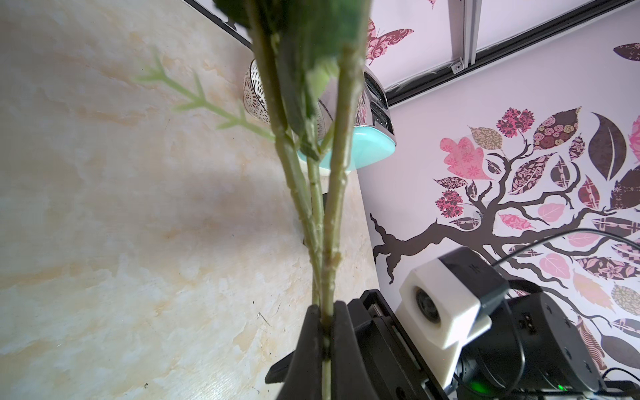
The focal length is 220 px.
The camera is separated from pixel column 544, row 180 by 24.9 inches.
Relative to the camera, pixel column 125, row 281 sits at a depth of 8.6 inches.
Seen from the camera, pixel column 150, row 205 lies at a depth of 9.8 inches.
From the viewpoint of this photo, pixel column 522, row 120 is 26.1 inches away.
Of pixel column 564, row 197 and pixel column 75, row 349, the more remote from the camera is pixel column 564, row 197.
